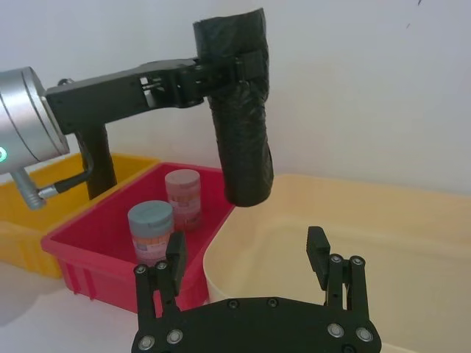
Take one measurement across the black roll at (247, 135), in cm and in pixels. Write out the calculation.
True size ≈ 14.8 cm
Edges: (228, 17), (258, 203)
Size in pixels = √((258 − 228)² + (203 − 17)²) = 188 px
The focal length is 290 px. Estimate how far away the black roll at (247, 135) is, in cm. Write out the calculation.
Depth = focal length × true size / size in pixels = 290 × 14.8 / 188 = 22.8 cm
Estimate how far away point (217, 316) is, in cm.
10.8
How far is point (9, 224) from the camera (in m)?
0.322
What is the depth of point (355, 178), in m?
0.454
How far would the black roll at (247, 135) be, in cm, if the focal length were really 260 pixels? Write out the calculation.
Depth = focal length × true size / size in pixels = 260 × 14.8 / 188 = 20.5 cm
